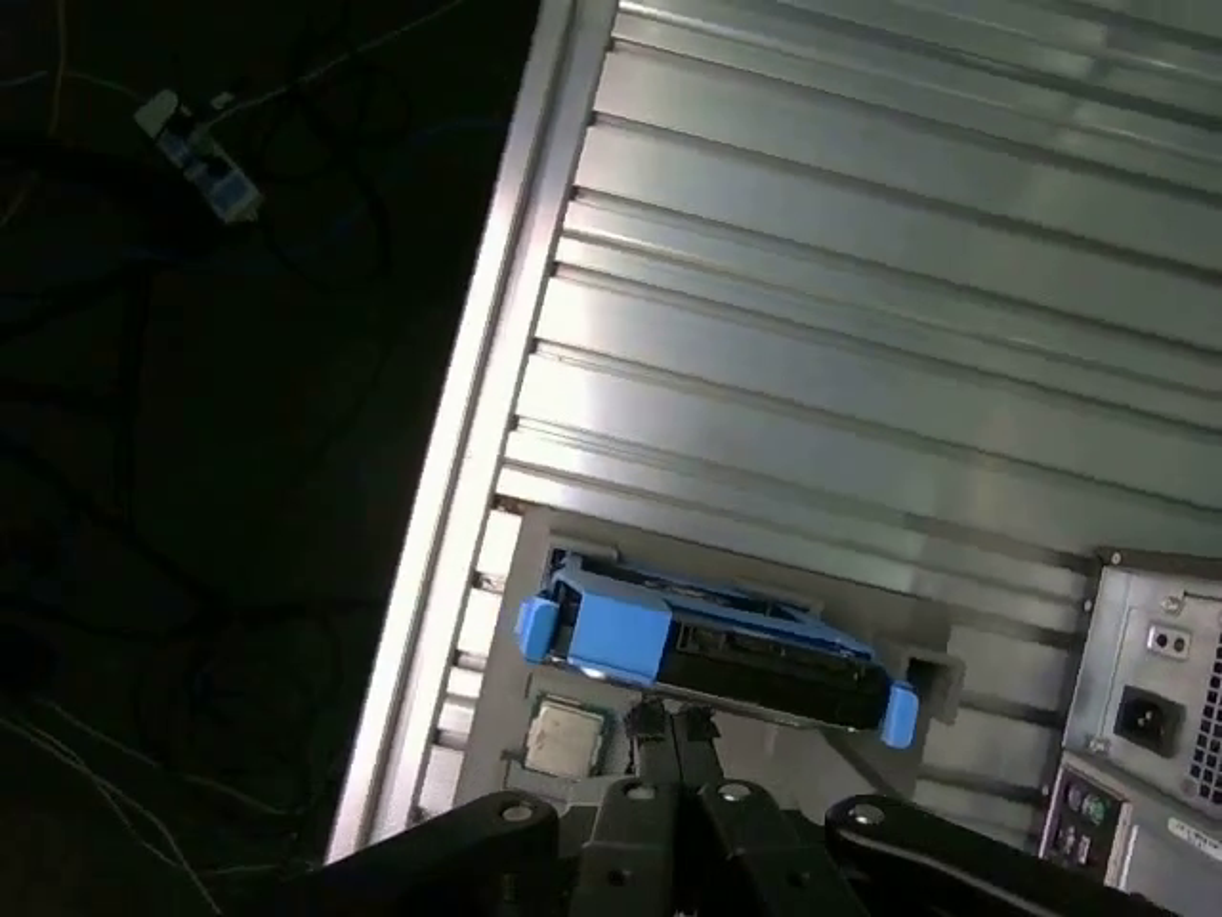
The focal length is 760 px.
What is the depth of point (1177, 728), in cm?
31.5
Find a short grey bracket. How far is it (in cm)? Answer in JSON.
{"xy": [930, 673], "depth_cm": 34.1}
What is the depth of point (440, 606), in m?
0.367
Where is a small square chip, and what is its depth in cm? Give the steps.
Position in the image: (558, 734)
Opposite edges: (528, 731), (600, 750)
Apparent size = √((600 − 528)² + (750 − 731)²) = 74 px
Actual size ≈ 3.4 cm
Distance from the camera = focal length × actual size / apparent size = 760 × 3.4 / 74 = 34.9 cm
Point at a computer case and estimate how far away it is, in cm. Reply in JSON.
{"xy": [1156, 709], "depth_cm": 32.6}
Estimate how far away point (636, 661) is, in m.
0.213
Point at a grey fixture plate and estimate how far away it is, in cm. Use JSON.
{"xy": [886, 619], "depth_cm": 36.8}
